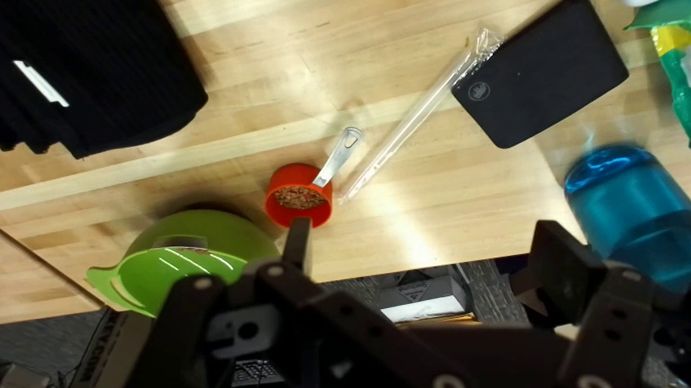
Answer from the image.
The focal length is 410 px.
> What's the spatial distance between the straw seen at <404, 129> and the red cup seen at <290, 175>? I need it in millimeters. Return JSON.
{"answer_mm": 126}
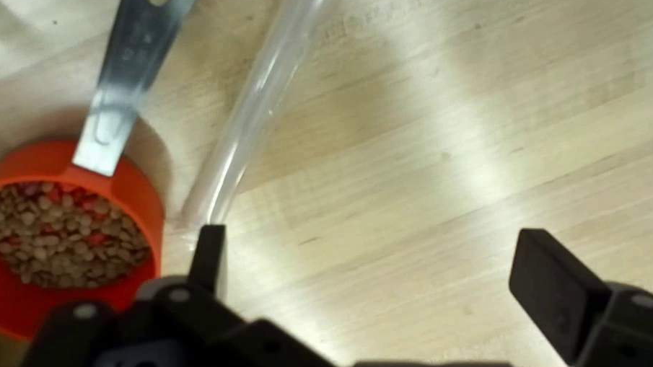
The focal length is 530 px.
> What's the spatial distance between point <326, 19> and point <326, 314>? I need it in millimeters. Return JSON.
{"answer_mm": 139}
